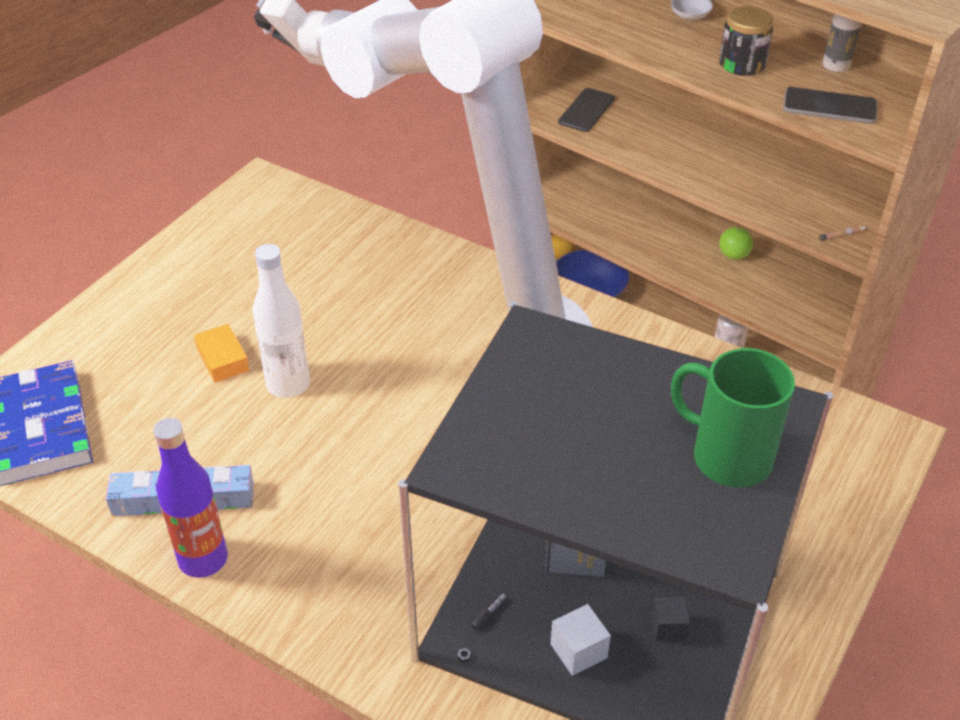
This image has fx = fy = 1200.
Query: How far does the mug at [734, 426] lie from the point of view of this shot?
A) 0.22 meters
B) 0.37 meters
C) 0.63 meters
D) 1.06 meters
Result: D
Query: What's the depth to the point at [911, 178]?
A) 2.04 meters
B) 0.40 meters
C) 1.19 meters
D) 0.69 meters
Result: A
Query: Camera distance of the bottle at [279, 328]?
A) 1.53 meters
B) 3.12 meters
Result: A
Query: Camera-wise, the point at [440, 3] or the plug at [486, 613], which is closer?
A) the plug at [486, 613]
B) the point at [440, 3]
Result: A
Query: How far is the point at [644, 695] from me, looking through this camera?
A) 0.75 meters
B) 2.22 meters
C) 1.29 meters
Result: C
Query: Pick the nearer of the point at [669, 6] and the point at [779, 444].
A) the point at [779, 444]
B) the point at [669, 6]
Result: A
